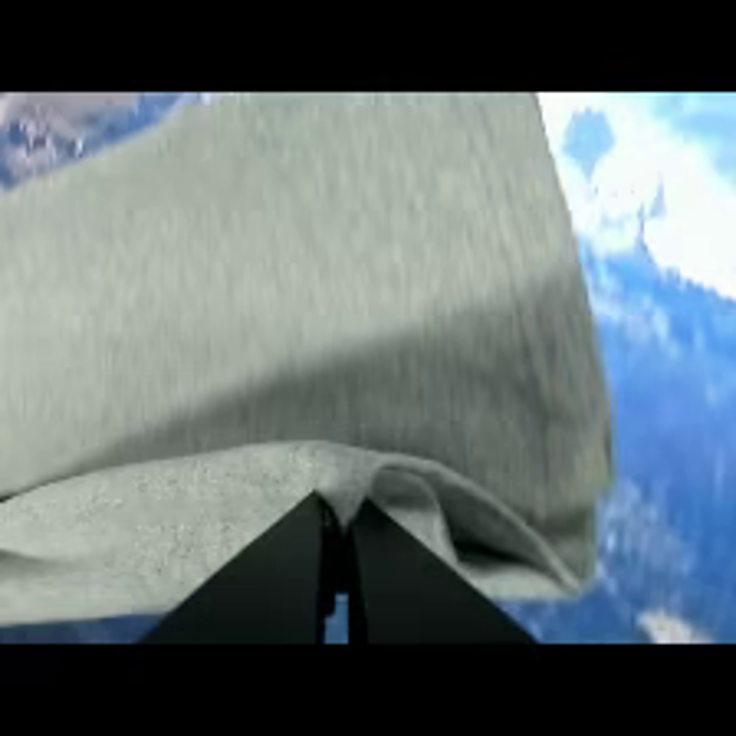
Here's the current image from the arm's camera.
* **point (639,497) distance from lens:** 27.5cm
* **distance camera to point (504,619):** 12.8cm
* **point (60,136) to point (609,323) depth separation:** 8.0cm
